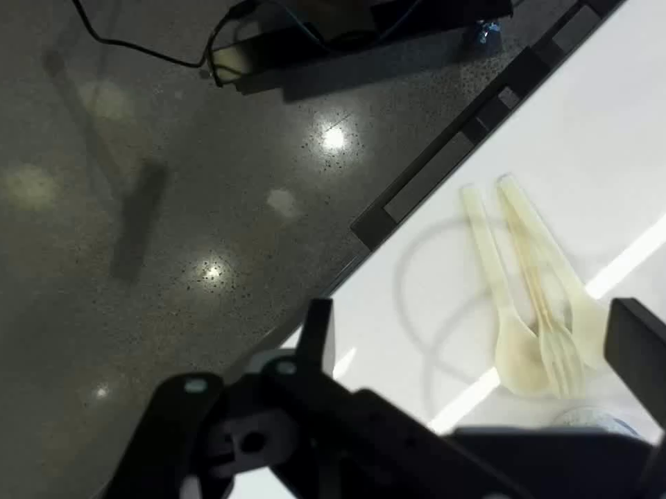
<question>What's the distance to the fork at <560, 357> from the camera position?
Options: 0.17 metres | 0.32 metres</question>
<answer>0.32 metres</answer>
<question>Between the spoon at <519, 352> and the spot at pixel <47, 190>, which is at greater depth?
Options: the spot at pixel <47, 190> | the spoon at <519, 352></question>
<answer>the spot at pixel <47, 190></answer>
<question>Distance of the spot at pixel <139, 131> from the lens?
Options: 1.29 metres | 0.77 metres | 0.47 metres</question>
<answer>1.29 metres</answer>
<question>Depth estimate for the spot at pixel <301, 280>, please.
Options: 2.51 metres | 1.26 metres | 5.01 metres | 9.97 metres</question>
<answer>1.26 metres</answer>
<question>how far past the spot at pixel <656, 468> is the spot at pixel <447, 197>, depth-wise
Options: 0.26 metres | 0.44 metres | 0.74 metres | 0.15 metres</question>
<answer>0.26 metres</answer>
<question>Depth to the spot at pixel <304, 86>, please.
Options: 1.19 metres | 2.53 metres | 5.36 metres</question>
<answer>1.19 metres</answer>
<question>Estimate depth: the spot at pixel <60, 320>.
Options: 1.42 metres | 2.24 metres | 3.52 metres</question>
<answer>1.42 metres</answer>
